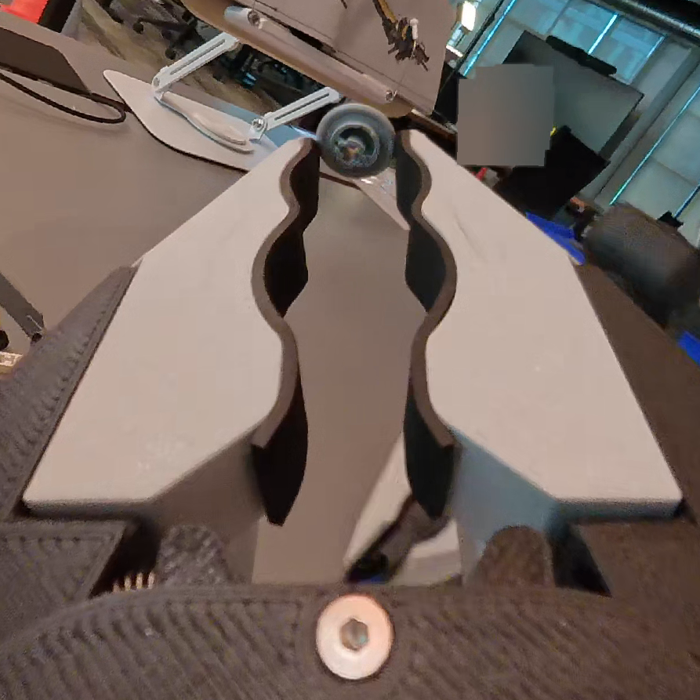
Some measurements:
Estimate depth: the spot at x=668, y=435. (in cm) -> 7.3cm
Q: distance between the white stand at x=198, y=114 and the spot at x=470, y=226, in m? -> 0.627m
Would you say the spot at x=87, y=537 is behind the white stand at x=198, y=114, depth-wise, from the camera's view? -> no
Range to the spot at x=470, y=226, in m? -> 0.102m
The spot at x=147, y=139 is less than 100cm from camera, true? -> yes
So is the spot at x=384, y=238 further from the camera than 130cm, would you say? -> no
